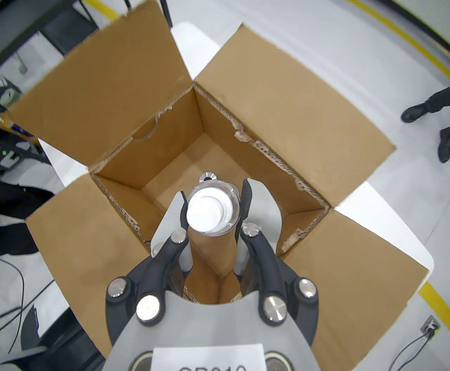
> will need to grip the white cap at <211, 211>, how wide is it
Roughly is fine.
~1in.
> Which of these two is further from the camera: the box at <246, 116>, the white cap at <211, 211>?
The box.
